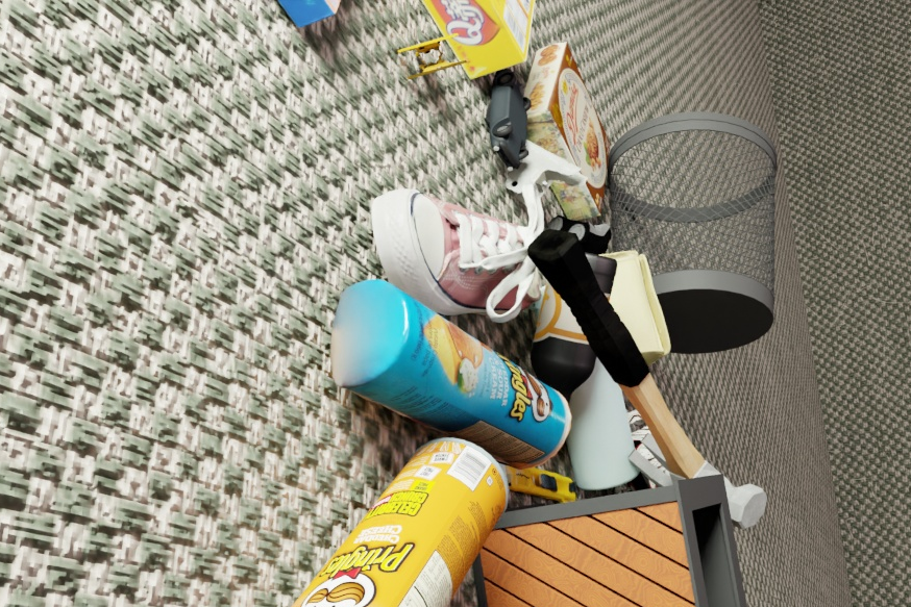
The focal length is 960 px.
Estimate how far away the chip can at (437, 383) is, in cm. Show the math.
Edges: (333, 319), (567, 436)
Real size parallel to the image plane ≈ 18.6 cm
Size in the image = √((567 - 333)² + (436 - 319)²) = 262 px
Distance from the camera = focal length × real size / size in the image = 960 × 18.6 / 262 = 68.2 cm
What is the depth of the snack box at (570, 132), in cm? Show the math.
Edges: (534, 57), (599, 215)
Real size parallel to the image plane ≈ 19.3 cm
Size in the image = √((599 - 534)² + (215 - 57)²) = 171 px
Distance from the camera = focal length × real size / size in the image = 960 × 19.3 / 171 = 108.4 cm
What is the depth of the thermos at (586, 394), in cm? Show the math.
Edges: (546, 283), (620, 486)
Real size parallel to the image plane ≈ 21.0 cm
Size in the image = √((620 - 546)² + (486 - 283)²) = 216 px
Distance from the camera = focal length × real size / size in the image = 960 × 21.0 / 216 = 93.3 cm
